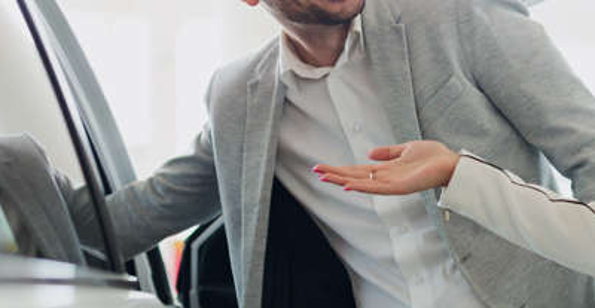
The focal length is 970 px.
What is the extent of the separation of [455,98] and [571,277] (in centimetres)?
32

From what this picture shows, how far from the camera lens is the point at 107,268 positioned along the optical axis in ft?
3.28

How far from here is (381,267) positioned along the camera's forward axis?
55.5 inches

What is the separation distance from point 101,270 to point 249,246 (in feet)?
1.30

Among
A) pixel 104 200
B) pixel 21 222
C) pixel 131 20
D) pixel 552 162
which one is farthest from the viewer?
pixel 131 20

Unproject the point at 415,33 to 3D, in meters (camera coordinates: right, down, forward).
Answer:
(0.17, -0.18, 1.41)

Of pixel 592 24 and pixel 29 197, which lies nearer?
pixel 29 197

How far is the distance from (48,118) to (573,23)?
11.6 m

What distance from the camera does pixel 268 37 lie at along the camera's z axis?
3083mm

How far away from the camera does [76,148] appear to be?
1.09 m

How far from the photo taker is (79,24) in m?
9.24

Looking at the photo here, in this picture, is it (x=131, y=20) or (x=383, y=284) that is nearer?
(x=383, y=284)

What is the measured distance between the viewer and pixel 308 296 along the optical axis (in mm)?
1375

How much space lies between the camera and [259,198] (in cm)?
134

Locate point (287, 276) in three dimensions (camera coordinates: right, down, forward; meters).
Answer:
(-0.01, 0.17, 1.34)

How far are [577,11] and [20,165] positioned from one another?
38.0ft

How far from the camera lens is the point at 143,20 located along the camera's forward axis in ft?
32.8

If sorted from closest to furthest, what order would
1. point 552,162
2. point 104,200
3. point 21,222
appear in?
point 21,222 → point 104,200 → point 552,162

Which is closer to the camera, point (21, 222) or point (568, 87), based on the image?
point (21, 222)

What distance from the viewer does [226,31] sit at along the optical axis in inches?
126

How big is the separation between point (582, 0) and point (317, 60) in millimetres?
10835

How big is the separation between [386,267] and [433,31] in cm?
35

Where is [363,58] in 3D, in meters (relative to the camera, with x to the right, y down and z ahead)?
(0.10, -0.15, 1.48)
